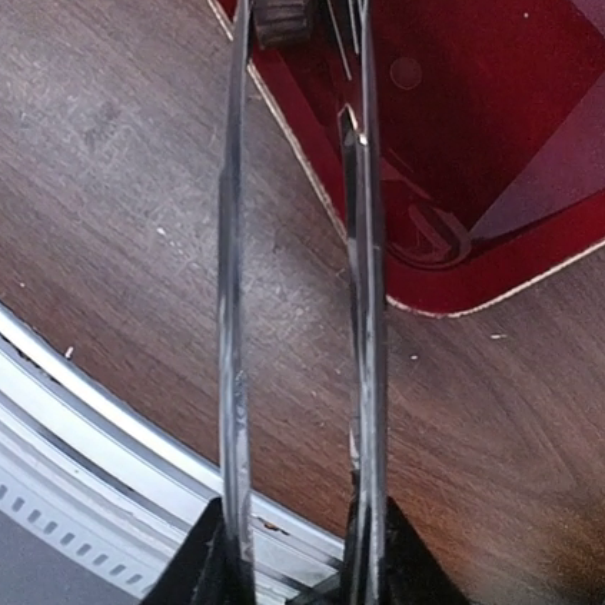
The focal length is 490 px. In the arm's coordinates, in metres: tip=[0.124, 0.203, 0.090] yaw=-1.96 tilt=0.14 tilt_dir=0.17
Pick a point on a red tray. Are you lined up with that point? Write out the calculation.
Red tray: pixel (517, 103)
Spot straight below the gripper: (318, 343)
Error right in the image ≈ 0.066 m
Error up in the image ≈ 0.085 m
Image right, in the arm's axes = (cos(yaw), sin(yaw)) = (cos(-1.96), sin(-1.96)) = (-0.379, -0.925)
Image up, in the arm's axes = (-sin(yaw), cos(yaw)) = (0.925, -0.379)
Move = error right × image right + error up × image up = 0.066 × (-0.379, -0.925) + 0.085 × (0.925, -0.379) = (0.054, -0.093) m
New position = tip + move = (0.124, 0.203) + (0.054, -0.093) = (0.178, 0.110) m
Length of the move = √(0.054² + (-0.093)²) = 0.108 m
Lined up (within 0.02 m)? 0.108 ≥ 0.02, so no
